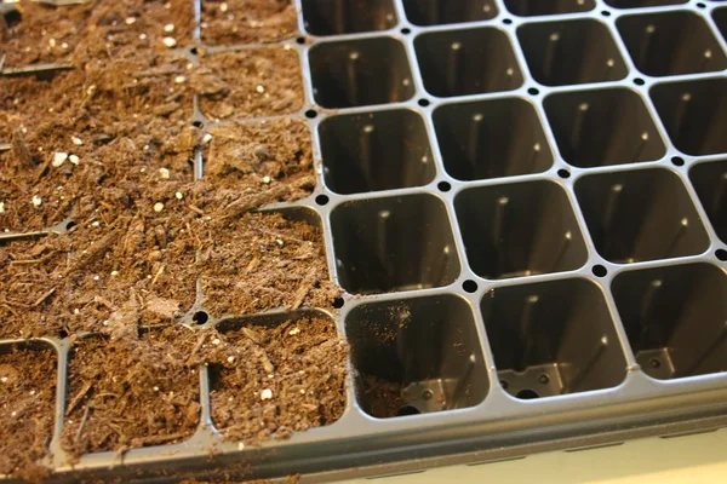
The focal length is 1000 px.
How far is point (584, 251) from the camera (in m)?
0.277
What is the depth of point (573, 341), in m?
0.285
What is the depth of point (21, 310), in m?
0.263
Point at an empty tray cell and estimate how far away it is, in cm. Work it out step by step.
Position in the image: (416, 356)
Edges: (351, 349), (484, 364)
Size in the image = √((484 − 351)² + (364 − 349)²) = 134 px
Actual size ≈ 3.7 cm
Distance from the camera = focal length × actual size / size in the image = 1000 × 3.7 / 134 = 27.6 cm
